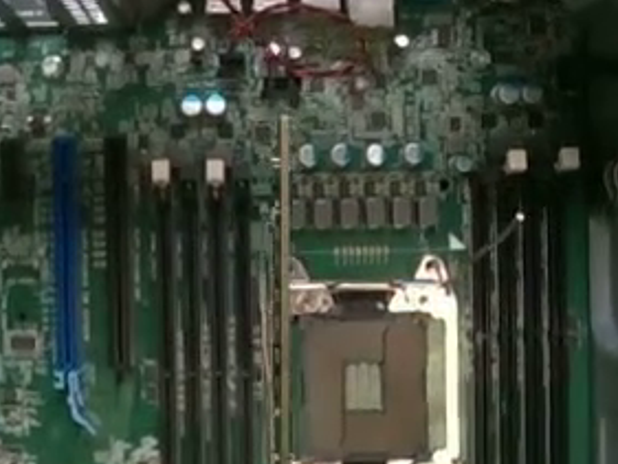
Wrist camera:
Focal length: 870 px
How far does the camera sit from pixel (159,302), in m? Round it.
It's about 0.34 m away.
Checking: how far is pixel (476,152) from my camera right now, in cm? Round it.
Estimated at 36 cm.
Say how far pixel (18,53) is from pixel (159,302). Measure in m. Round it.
Close to 0.11 m.
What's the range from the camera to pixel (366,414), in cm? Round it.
35 cm from the camera.
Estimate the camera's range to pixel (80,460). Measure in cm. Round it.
About 34 cm from the camera.
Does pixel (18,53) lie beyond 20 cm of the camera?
Yes.
